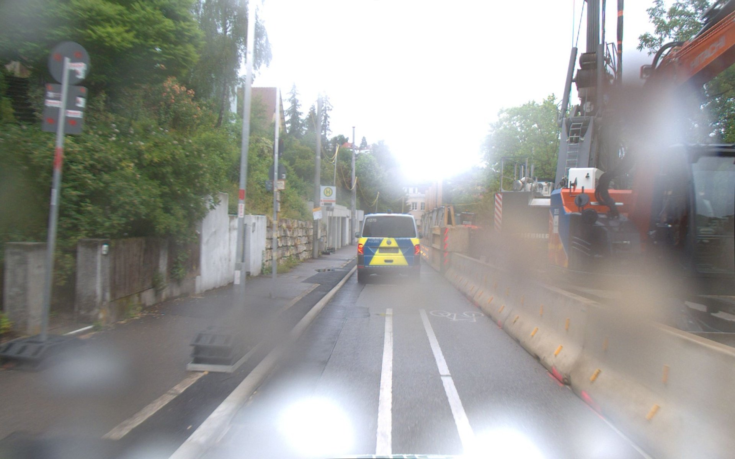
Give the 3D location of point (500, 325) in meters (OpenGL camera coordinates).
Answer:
(2.00, -1.51, -9.78)

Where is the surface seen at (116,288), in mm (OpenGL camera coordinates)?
(-3487, -812, -8375)

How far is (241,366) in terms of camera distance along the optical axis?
635cm

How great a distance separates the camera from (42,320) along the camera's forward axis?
21.5ft

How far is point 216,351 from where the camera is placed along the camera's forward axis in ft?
20.8

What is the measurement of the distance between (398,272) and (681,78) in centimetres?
1051

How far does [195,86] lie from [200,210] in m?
20.0

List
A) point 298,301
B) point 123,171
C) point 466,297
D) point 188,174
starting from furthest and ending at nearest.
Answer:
point 466,297, point 298,301, point 188,174, point 123,171

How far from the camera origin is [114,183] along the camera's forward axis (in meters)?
8.72

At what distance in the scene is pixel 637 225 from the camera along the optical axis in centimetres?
808

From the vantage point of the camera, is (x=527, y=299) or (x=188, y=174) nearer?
(x=527, y=299)

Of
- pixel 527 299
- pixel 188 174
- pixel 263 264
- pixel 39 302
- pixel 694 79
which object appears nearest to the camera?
pixel 694 79

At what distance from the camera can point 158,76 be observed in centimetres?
1107

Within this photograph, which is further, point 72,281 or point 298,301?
point 298,301

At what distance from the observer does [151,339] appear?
298 inches

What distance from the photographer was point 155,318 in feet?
29.2

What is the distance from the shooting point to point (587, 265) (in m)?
8.25

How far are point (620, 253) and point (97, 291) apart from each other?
6685mm

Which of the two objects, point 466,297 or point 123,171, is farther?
point 466,297

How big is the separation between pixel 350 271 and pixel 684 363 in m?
16.2

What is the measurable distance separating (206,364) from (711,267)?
20.1 ft

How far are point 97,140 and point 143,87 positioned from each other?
2.06 meters

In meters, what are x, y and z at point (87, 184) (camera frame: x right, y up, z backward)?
(-3.78, 0.51, -8.15)
